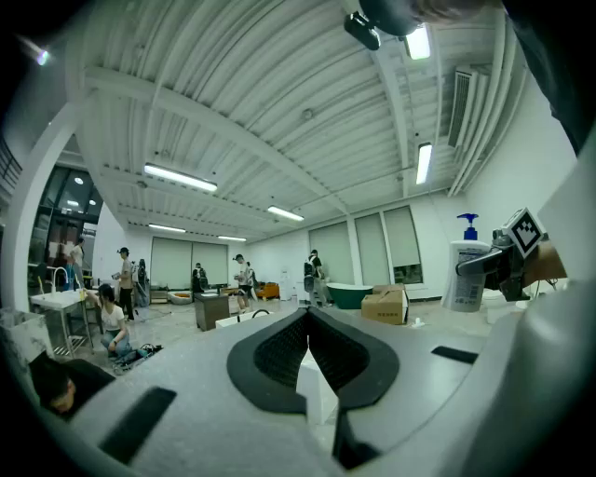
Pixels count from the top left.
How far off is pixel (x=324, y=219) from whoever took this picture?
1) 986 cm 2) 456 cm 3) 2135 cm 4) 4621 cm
2) 456 cm
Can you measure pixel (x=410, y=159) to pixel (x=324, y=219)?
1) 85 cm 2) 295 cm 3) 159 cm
2) 295 cm
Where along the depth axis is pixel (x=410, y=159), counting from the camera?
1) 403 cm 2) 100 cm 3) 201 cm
3) 201 cm
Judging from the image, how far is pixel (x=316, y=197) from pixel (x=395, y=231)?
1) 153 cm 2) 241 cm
2) 241 cm
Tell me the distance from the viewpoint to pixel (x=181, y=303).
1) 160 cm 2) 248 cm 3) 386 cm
3) 386 cm
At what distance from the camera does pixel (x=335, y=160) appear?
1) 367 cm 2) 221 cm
2) 221 cm
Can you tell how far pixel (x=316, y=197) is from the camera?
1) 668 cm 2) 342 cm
2) 342 cm
